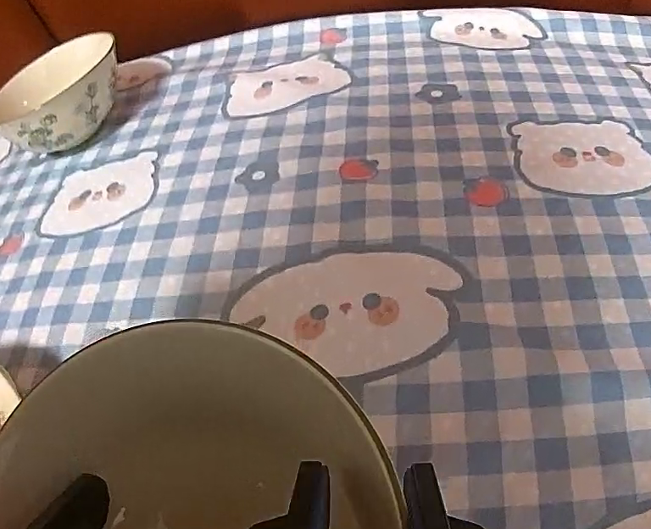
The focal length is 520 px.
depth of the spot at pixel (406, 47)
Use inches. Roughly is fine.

16 inches

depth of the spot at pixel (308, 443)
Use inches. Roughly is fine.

4 inches

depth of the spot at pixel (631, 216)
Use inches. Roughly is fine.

10 inches

